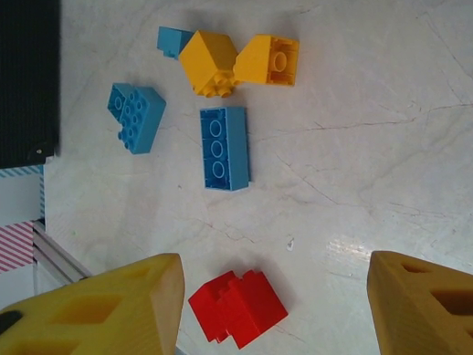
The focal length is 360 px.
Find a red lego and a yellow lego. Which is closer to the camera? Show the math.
Red lego: at (241, 308), depth ≈ 26.1 cm
Yellow lego: at (268, 60), depth ≈ 22.8 cm
Comparison: 22.8 < 26.1
Answer: yellow lego
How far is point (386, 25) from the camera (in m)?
0.208
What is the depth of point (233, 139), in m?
0.271
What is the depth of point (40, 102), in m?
0.509
